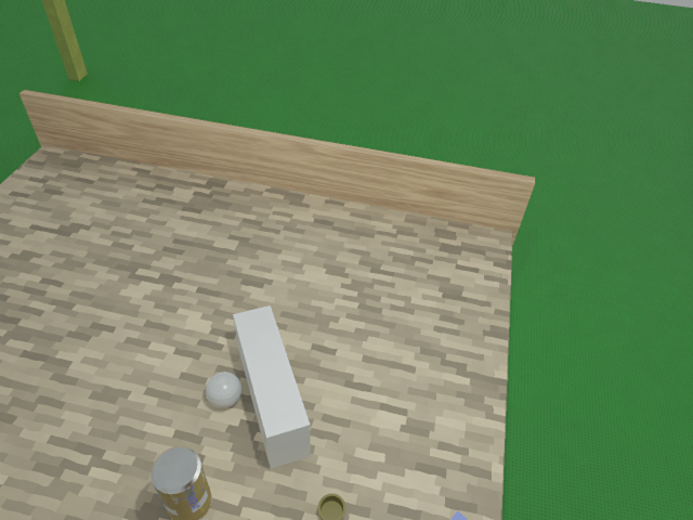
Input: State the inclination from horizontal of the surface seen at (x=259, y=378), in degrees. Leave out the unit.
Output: 0
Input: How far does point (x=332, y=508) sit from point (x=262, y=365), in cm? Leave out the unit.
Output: 24.1
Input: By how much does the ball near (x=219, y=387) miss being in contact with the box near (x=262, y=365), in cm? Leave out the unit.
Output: 1.3
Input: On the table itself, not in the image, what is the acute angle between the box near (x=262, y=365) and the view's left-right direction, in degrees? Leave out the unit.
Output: 70
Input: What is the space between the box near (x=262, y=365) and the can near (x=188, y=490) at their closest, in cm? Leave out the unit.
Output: 9.5
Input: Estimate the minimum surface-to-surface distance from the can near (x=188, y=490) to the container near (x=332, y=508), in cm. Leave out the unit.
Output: 16.1
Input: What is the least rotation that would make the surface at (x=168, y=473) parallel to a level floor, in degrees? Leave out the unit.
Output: 0
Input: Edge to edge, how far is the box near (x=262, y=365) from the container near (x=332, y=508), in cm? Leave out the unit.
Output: 7.3
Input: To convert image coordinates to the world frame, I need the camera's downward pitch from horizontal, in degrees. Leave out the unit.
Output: 46
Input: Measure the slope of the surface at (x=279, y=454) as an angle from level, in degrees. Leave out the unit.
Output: 90
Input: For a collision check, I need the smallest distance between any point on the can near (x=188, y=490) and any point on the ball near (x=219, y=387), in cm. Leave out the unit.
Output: 11.5
